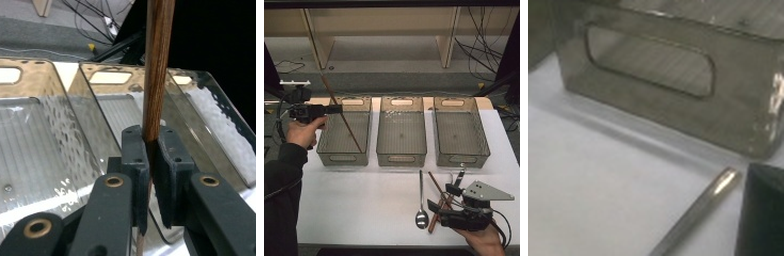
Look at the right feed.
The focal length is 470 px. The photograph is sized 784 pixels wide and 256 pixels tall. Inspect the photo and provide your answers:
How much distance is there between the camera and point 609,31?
0.941 ft

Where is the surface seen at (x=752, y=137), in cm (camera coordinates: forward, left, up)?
(27.0, -4.9, -0.6)

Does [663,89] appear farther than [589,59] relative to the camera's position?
No

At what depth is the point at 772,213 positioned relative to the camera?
0.095 meters

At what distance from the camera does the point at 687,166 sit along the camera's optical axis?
279 millimetres

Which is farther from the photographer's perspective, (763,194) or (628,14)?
(628,14)

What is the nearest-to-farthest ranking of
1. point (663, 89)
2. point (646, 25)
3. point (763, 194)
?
point (763, 194) → point (646, 25) → point (663, 89)

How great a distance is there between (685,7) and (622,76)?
0.470 ft

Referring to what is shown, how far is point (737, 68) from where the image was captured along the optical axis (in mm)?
248

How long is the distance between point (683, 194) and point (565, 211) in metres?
0.064

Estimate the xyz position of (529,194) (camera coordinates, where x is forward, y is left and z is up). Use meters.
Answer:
(0.263, 0.072, -0.038)

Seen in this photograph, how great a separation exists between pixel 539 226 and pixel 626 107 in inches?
4.03

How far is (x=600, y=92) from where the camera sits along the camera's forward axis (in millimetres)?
316

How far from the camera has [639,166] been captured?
28.0 centimetres

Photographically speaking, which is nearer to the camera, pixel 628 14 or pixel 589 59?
pixel 628 14

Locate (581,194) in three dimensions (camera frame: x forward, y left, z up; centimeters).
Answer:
(26.3, 4.2, -3.7)

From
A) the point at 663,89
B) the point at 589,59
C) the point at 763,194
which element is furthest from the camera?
the point at 589,59

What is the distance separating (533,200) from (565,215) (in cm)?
2.3

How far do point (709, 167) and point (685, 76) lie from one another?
8.0cm

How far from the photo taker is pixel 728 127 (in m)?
0.274

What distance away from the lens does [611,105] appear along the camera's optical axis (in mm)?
318

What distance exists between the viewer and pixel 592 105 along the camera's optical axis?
325mm

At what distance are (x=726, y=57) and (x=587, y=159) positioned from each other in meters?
0.098
